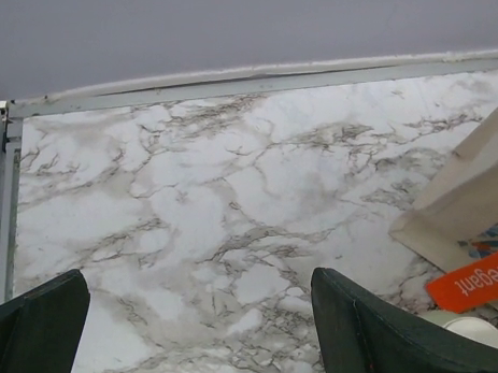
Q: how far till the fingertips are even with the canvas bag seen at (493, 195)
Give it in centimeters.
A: 15.0
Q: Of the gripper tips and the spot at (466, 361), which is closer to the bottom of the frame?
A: the spot at (466, 361)
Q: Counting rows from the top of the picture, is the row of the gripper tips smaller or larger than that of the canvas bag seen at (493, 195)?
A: larger
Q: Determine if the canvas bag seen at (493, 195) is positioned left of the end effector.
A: no
